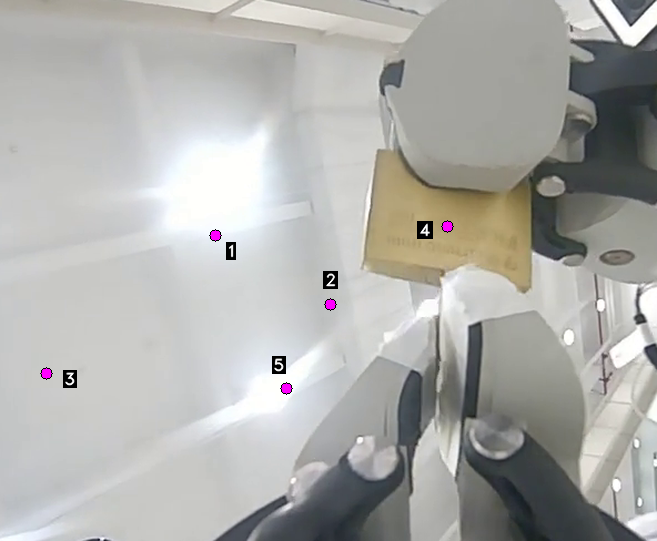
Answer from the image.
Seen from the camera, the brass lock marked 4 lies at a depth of 0.15 m.
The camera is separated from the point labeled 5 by 3.70 m.
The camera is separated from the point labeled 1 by 3.50 m.
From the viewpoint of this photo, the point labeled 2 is 3.99 m away.
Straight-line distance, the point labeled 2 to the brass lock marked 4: 3.85 m.
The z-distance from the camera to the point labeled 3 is 2.82 m.
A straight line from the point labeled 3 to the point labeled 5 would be 1.47 m long.
